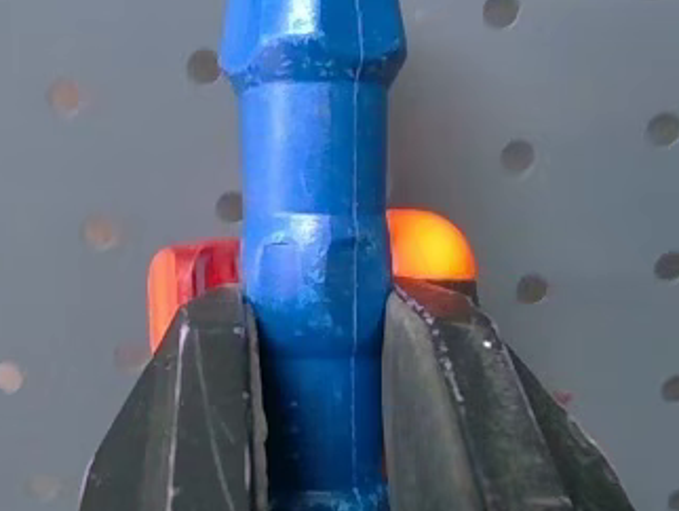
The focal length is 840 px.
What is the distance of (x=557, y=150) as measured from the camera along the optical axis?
16.8 cm

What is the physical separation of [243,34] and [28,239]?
0.088 meters

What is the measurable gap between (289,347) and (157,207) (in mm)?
80

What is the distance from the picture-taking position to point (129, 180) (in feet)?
0.531

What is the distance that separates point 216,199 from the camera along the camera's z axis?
0.163 meters

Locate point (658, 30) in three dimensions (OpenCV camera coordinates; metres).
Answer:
(0.059, -0.042, 0.161)

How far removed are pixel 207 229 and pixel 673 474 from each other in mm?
118

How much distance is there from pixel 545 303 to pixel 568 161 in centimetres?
3.0

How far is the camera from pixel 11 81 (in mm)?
155

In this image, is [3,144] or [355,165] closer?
[355,165]

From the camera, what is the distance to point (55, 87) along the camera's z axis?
0.512 ft

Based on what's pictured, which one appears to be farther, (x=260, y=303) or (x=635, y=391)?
(x=635, y=391)

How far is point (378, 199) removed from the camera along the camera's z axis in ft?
0.317

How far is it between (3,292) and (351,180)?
0.339ft

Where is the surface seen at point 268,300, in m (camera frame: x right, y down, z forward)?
(-0.008, 0.005, 0.093)

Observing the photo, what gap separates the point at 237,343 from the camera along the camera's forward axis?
81 millimetres

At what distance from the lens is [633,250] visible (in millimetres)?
176

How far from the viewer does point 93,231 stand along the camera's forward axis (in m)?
0.164

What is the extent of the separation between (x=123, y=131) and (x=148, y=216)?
0.69 inches

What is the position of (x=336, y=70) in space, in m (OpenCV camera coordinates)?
(-0.001, -0.021, 0.093)
